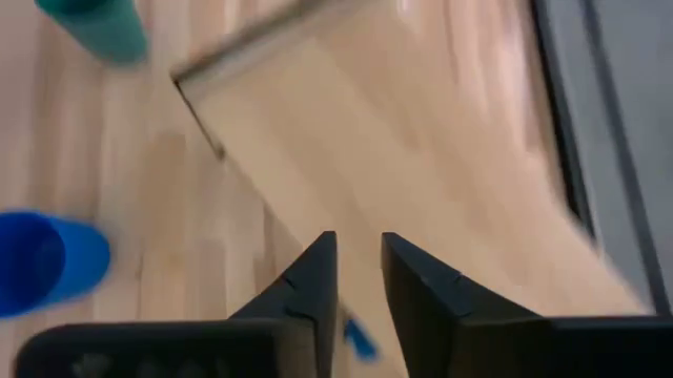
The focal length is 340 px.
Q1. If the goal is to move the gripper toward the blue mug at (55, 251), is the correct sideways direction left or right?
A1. Left.

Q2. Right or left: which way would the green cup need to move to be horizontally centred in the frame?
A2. Right.

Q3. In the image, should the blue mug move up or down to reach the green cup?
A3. Up.

